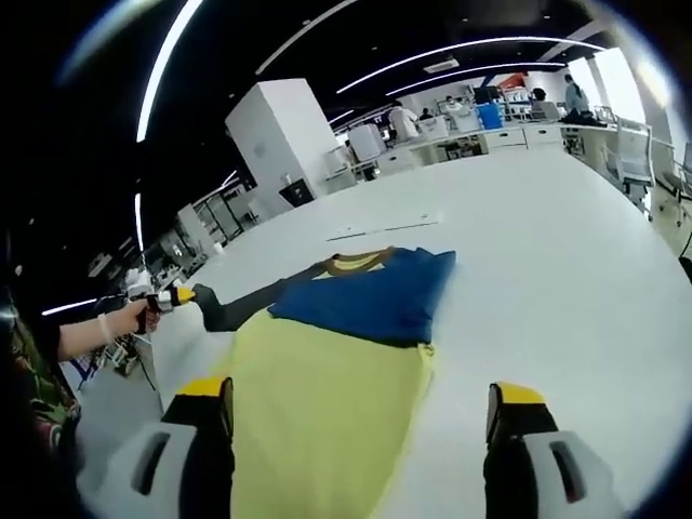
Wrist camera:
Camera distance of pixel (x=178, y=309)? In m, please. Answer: ~0.816 m.
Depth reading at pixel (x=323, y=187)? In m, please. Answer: ~2.827 m.
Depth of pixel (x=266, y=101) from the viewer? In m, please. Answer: ~2.050 m.
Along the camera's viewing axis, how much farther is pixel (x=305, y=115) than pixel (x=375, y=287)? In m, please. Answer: ~2.213 m.
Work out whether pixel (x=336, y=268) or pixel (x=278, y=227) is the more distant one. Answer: Pixel (x=278, y=227).
